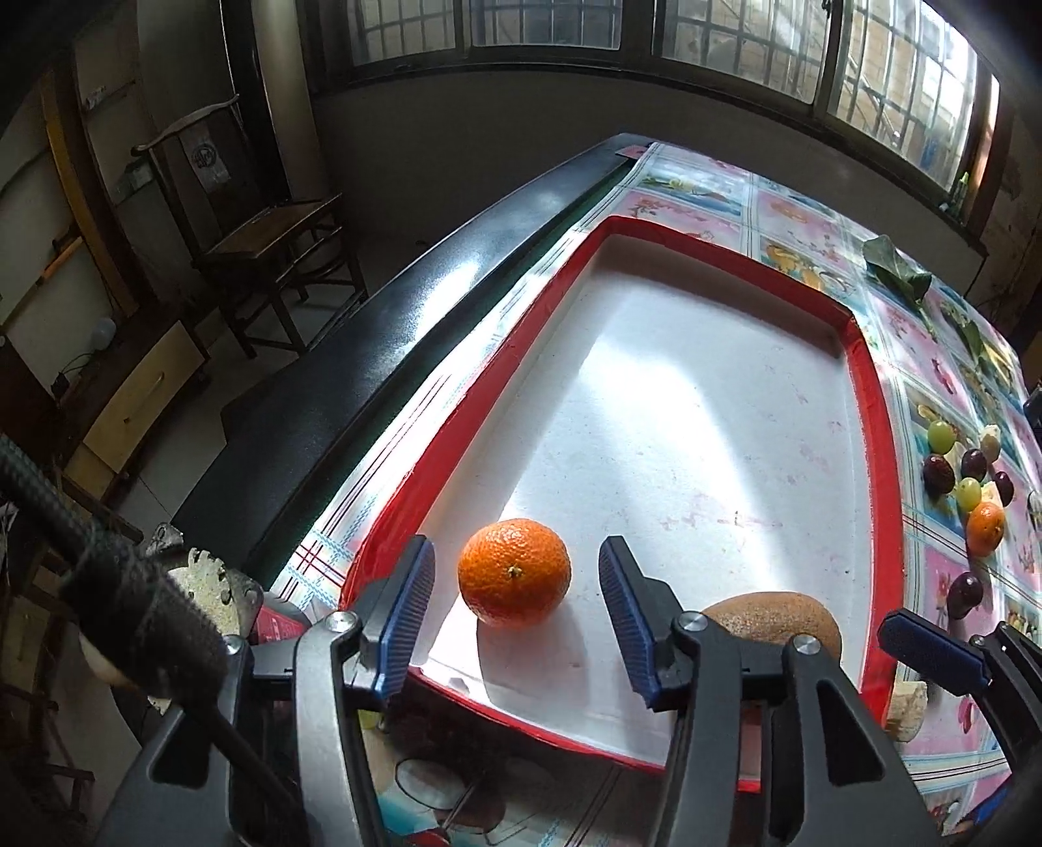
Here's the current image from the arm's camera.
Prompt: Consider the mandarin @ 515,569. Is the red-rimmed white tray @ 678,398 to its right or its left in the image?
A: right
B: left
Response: A

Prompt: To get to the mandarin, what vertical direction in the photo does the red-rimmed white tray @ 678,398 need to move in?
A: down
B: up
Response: A

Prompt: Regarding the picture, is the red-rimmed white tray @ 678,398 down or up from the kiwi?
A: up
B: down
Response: A

